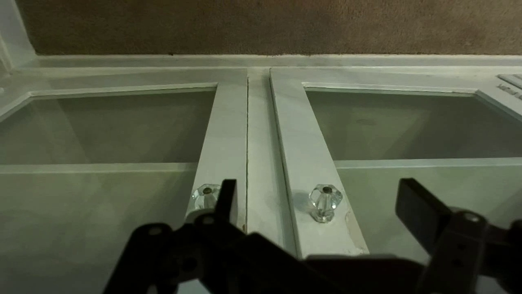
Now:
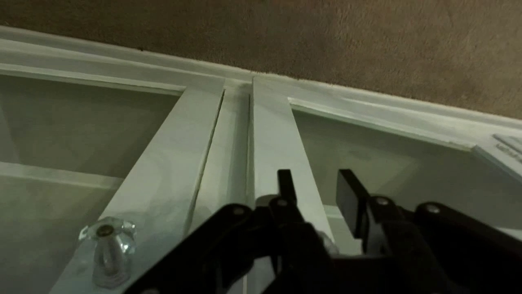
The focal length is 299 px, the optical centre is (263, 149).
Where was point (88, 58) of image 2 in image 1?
[133, 71]
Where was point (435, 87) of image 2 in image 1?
[438, 40]
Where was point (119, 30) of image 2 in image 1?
[151, 41]
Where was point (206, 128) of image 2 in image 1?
[242, 115]
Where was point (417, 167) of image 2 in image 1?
[428, 117]
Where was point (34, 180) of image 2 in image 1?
[131, 173]
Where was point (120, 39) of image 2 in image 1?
[153, 49]
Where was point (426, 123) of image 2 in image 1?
[430, 77]
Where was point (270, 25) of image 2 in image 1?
[278, 12]
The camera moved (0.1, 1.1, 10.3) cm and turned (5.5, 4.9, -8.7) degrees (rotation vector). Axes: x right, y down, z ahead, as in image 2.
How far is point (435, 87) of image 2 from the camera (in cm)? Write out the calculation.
In image 1: (438, 40)
Lens distortion: small
Corrected for the turn = (438, 40) rotated by (-5.5, -4.9, 8.7) degrees = (413, 99)
Disparity in x = 413 - 435 = -22 px
Pixels from centre = 413 - 263 = 150 px
Depth = (focal length · move right - pixels from centre · move ahead) / disparity = (299 · 0.1 - 150 · 10.3) / (-22) = (29.9 - 1545) / (-22) = -1515.1 / (-22) = 68.9 cm
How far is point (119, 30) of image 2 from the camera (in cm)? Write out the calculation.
In image 1: (151, 41)
Lens distortion: small
Corrected for the turn = (151, 41) rotated by (-5.5, -4.9, 8.7) degrees = (141, 52)
Disparity in x = 141 - 119 = 22 px
Pixels from centre = 141 - 263 = -122 px
Depth = (focal length · move right - pixels from centre · move ahead) / disparity = (299 · 0.1 - (-122) · 10.3) / 22 = (29.9 - (-1256.6)) / 22 = 1286.5 / 22 = 58.5 cm
